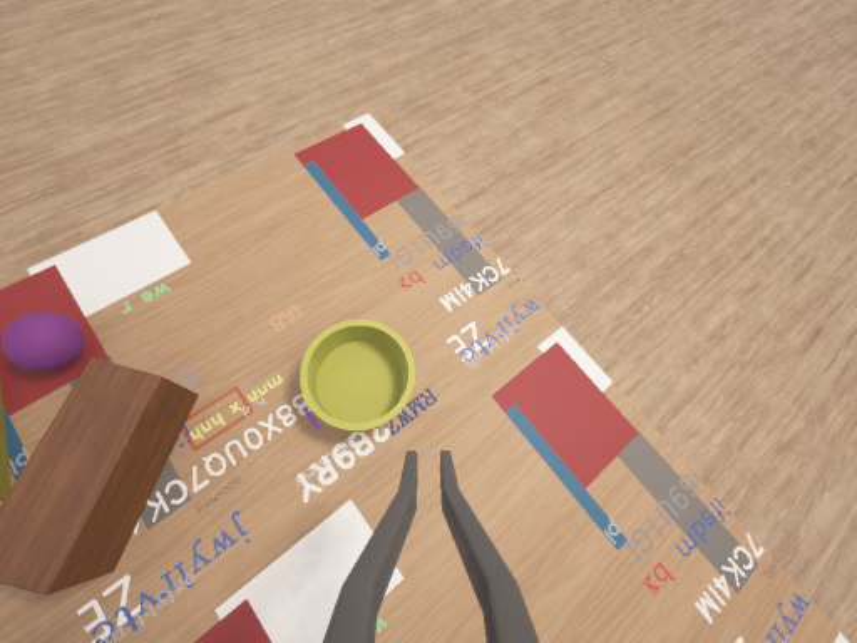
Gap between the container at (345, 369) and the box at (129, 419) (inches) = 3 in
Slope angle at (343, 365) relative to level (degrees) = 0°
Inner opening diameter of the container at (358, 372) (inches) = 3 in
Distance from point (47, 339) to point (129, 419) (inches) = 4 in
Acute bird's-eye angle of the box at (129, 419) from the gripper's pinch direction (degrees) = 75°
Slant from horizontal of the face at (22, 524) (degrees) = 0°
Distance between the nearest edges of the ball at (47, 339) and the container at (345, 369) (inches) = 6 in
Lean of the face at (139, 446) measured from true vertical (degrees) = 0°
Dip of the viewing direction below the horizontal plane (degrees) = 67°
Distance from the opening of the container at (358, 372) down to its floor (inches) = 1 in
